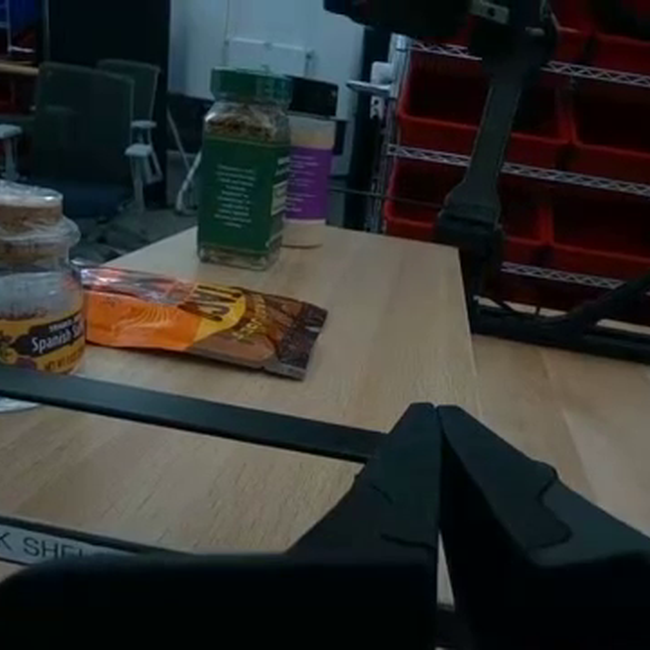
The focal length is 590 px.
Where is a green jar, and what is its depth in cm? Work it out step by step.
Location: (246, 145)
Opposite edges: (236, 264), (253, 70)
Size in the image = √((253 - 236)² + (264 - 70)²) = 195 px
Physical size ≈ 11.3 cm
Distance from the camera = focal length · physical size / size in the image = 590 · 11.3 / 195 = 34.2 cm
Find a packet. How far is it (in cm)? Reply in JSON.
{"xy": [239, 325], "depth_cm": 24.7}
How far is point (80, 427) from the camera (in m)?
0.19
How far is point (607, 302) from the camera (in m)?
0.76
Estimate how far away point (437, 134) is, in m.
1.96
